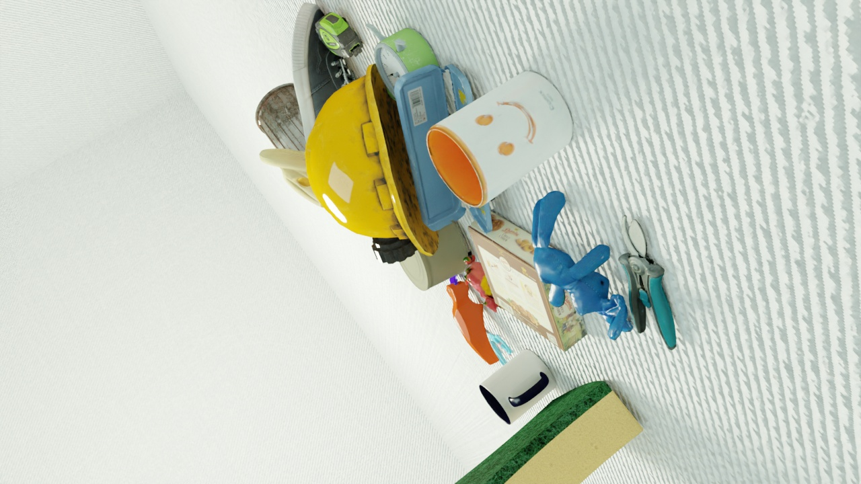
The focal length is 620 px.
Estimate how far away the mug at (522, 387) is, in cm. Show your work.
Edge pixels: (490, 407), (544, 362)
Real span ≈ 11.2 cm
Apparent span = √((544 - 490)² + (407 - 362)²) = 70 px
Depth = focal length × real span / apparent span = 620 × 11.2 / 70 = 99.2 cm
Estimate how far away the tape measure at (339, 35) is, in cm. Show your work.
Edge pixels: (323, 16), (355, 56)
Real span ≈ 7.0 cm
Apparent span = √((355 - 323)² + (56 - 16)²) = 51 px
Depth = focal length × real span / apparent span = 620 × 7.0 / 51 = 85.1 cm
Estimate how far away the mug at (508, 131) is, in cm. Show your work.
Edge pixels: (441, 178), (563, 98)
Real span ≈ 13.1 cm
Apparent span = √((563 - 441)² + (178 - 98)²) = 146 px
Depth = focal length × real span / apparent span = 620 × 13.1 / 146 = 55.6 cm
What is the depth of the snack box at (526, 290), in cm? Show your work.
Edge pixels: (491, 216), (573, 346)
Real span ≈ 19.4 cm
Apparent span = √((573 - 491)² + (346 - 216)²) = 154 px
Depth = focal length × real span / apparent span = 620 × 19.4 / 154 = 78.1 cm
